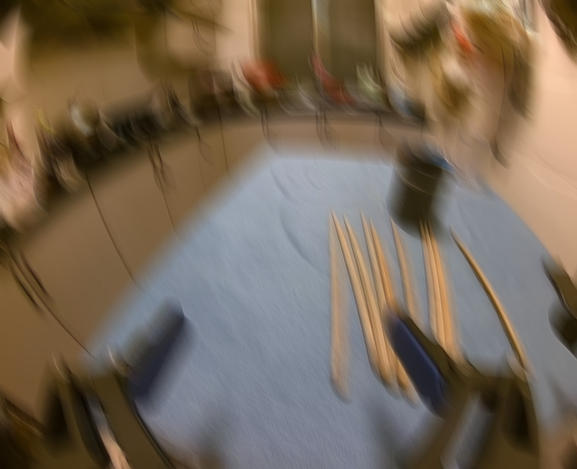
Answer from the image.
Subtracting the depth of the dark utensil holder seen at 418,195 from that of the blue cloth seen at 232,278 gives -4.0 cm.
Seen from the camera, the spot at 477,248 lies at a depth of 27.5 cm.
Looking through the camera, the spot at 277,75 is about 155.1 cm away.
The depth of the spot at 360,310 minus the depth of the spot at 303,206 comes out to -17.1 cm.
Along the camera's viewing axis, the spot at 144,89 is 120.1 cm out.
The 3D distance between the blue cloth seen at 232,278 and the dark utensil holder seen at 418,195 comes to 26.6 cm.
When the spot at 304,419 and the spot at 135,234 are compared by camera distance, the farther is the spot at 135,234.
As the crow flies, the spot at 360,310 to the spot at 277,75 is 190.3 cm.
